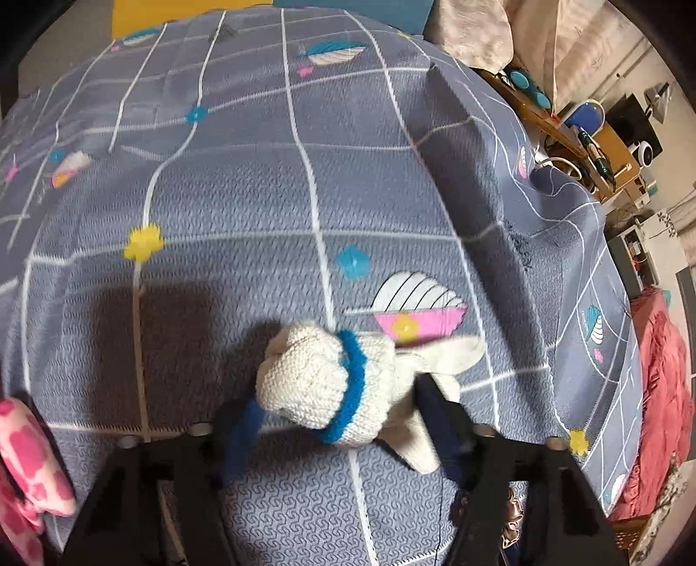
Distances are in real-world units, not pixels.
d(the spot at 143,193, the spot at 193,320): 9.7 cm.
camera-to-spot at 200,453 distance: 6.2 cm.
depth margin the spot at 209,170 over the spot at 431,525: 3.6 cm.
more distant: the spot at 463,268 or the spot at 143,193: The spot at 463,268.
foreground pick, the spot at 193,320 vs the spot at 467,281: The spot at 193,320.
